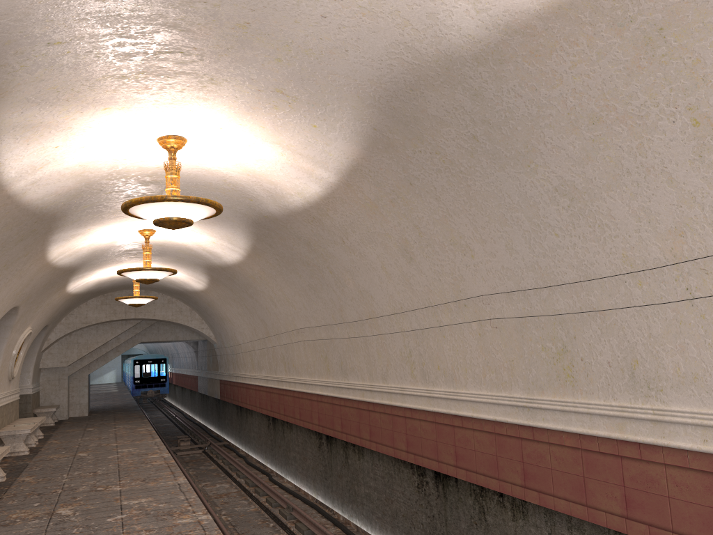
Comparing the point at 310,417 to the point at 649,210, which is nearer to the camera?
the point at 649,210

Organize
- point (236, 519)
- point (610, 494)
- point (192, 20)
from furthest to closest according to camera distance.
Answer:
point (236, 519) → point (610, 494) → point (192, 20)

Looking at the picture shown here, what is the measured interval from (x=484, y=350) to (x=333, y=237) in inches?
107

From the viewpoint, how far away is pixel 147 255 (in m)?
10.8

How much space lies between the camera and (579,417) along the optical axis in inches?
193

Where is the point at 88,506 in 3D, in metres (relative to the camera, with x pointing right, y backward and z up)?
(-3.29, -7.58, -2.93)

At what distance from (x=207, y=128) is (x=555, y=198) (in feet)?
11.5

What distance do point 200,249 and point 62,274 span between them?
2.83 meters

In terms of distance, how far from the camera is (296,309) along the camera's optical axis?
36.9 feet

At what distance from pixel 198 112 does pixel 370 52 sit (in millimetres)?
2116

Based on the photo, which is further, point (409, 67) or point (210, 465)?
point (210, 465)

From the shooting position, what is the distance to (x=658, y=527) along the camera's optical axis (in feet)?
13.9

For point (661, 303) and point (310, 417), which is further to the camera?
point (310, 417)

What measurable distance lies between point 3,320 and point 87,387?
9895 millimetres

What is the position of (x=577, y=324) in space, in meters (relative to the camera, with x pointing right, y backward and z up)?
(1.73, -4.83, -0.45)

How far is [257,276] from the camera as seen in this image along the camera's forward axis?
39.0 feet

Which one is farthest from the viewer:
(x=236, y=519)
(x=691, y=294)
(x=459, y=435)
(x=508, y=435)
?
(x=236, y=519)

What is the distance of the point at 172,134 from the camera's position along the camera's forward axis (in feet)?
20.7

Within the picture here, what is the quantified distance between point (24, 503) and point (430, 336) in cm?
568

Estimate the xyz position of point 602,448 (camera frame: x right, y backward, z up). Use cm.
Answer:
(187, -470, -137)

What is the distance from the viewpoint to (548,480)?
528cm

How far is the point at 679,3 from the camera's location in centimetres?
297

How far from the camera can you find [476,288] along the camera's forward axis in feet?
19.5
